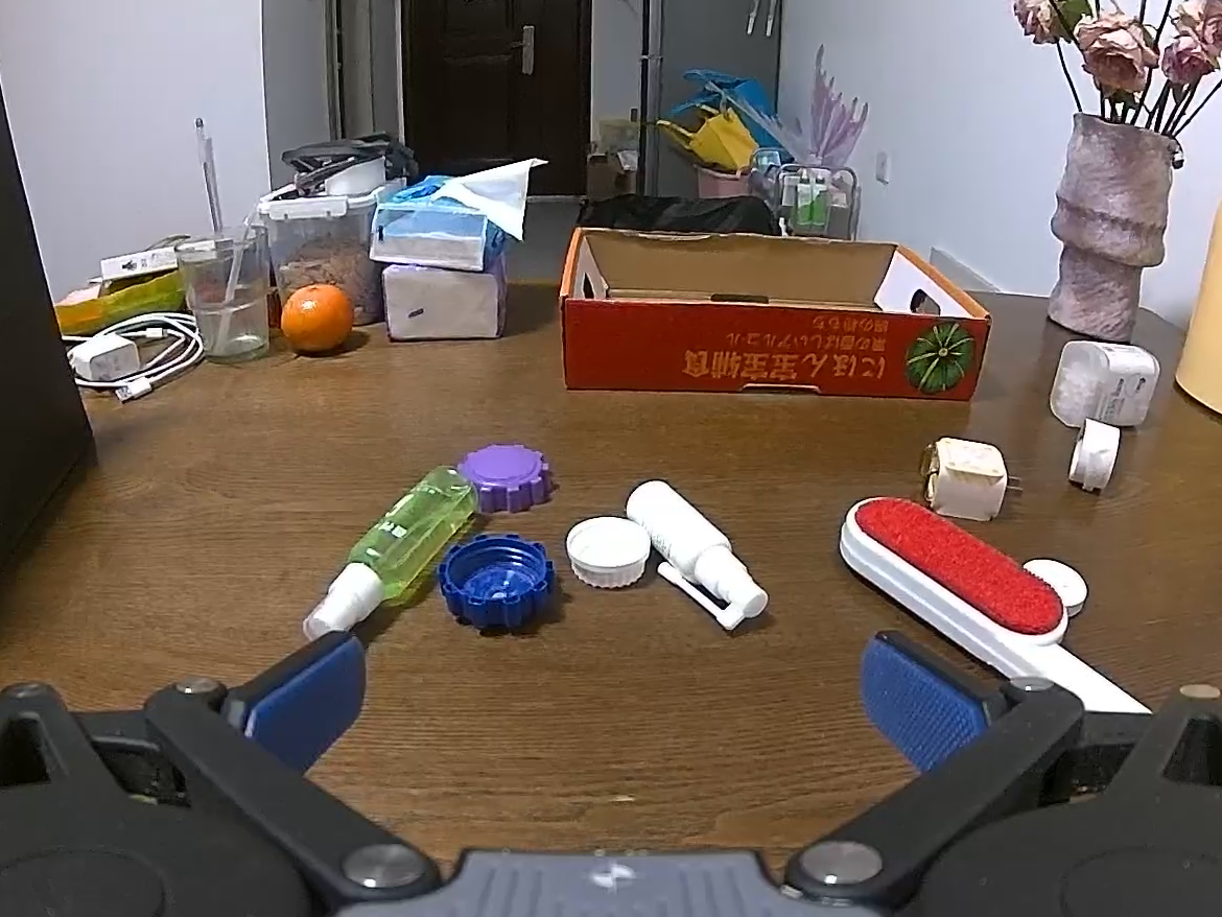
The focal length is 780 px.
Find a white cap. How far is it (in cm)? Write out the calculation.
Location: (607, 549)
Opposite edges: (566, 553), (650, 553)
Apparent span = 650 − 566 = 84 px
Real span ≈ 4.1 cm
Depth = focal length × real span / apparent span = 780 × 4.1 / 84 = 38.1 cm
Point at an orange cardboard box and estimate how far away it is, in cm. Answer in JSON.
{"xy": [771, 352], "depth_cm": 56.7}
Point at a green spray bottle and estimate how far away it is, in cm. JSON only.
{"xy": [408, 535], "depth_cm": 37.4}
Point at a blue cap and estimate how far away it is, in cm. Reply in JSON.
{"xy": [496, 583], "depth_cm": 37.6}
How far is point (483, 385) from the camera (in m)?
0.591
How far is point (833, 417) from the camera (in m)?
0.557
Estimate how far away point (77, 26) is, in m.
2.165
